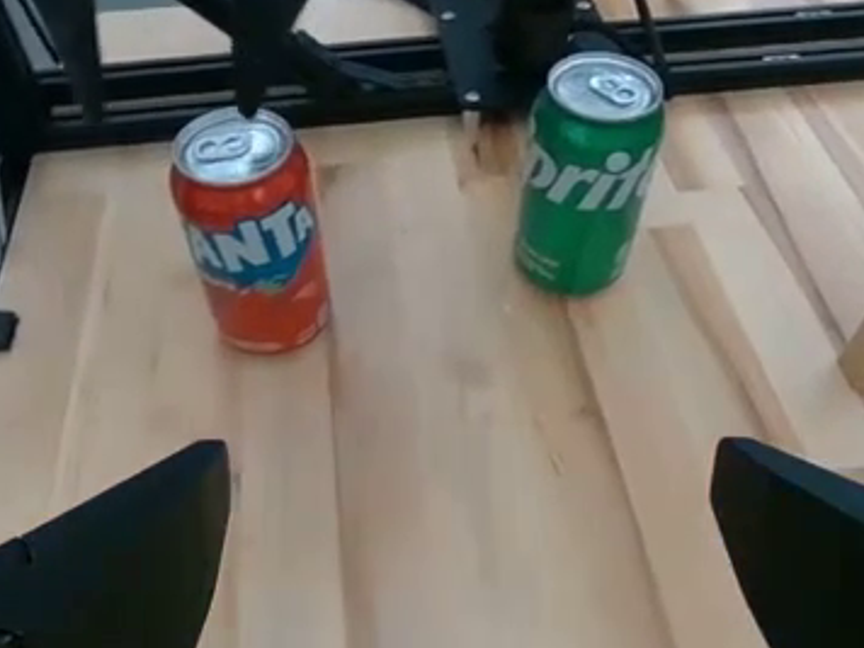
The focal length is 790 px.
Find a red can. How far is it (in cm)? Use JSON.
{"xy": [243, 192], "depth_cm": 34.5}
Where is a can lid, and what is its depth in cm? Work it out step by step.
Pixel: (603, 86)
Edges: (549, 86), (661, 86)
Size in pixels = 661 − 549 = 112 px
Actual size ≈ 5.3 cm
Depth = focal length × actual size ÷ size in pixels = 790 × 5.3 ÷ 112 = 37.4 cm
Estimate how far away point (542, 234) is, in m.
0.423
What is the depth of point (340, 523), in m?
0.371
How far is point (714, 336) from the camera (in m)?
0.435
